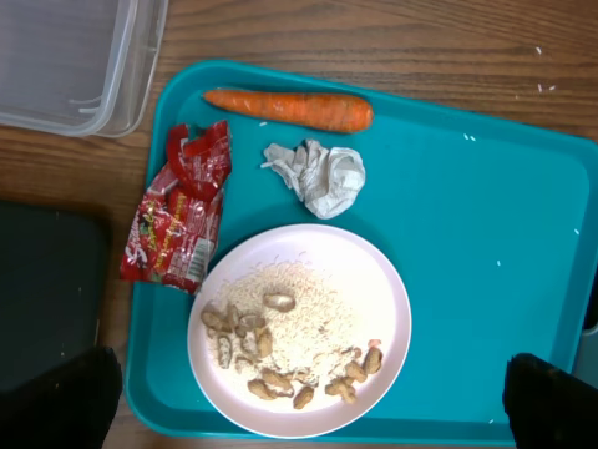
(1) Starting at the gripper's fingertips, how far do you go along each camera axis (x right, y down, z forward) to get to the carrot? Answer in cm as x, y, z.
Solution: [2.0, -11.8, 21.0]
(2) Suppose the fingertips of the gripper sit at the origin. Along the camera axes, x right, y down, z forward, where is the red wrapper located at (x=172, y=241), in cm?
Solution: [-10.4, -2.2, 20.6]
